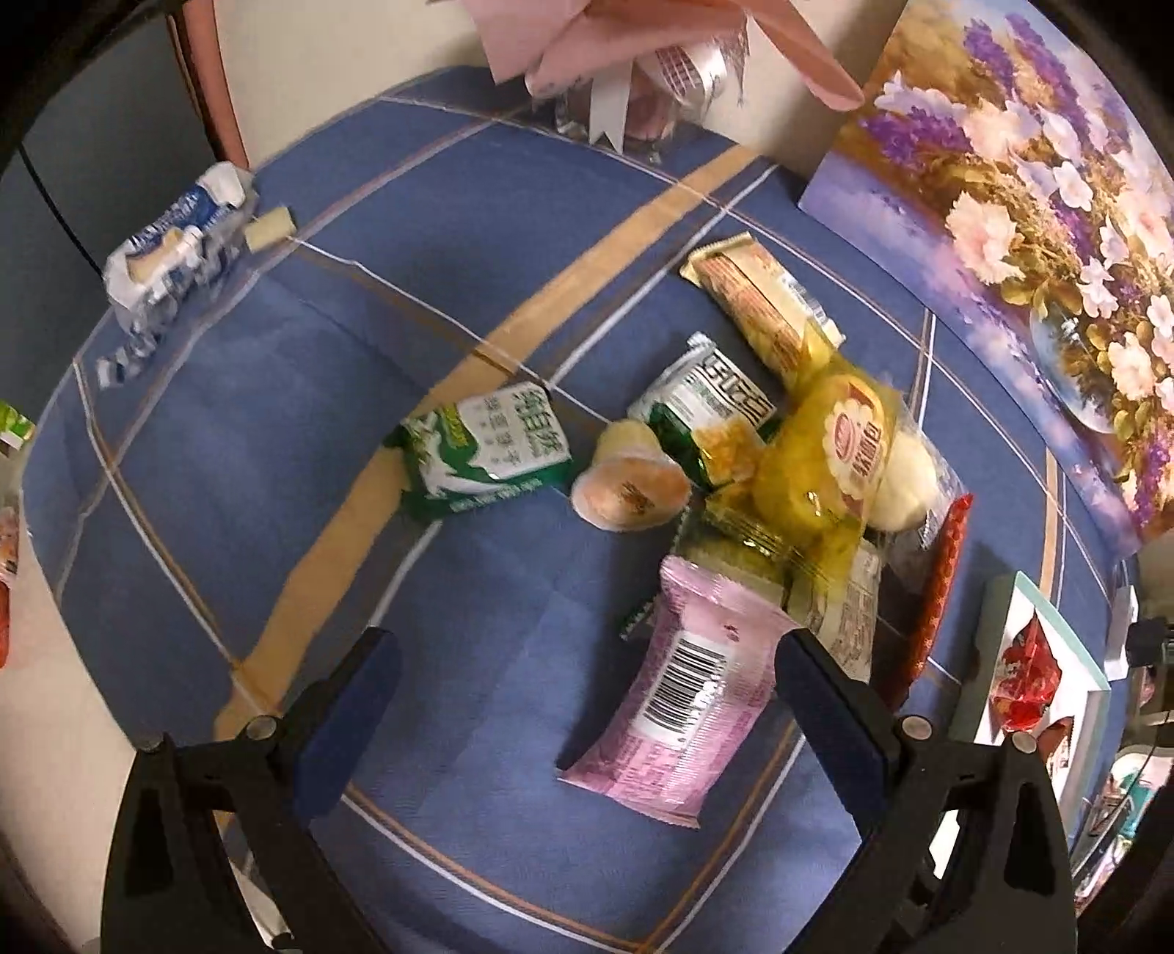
Question: If a caption for this image read 'the pink packet seen at (698, 693) is on the left, the green biscuit packet seen at (499, 445) is on the right', would the caption contain an error?
[1] yes [2] no
Answer: 1

Question: If a bug swapped left and right in a detector, which object would it wrongly call the right one, the pink packet seen at (698, 693) or the green biscuit packet seen at (499, 445)?
[1] the pink packet [2] the green biscuit packet
Answer: 2

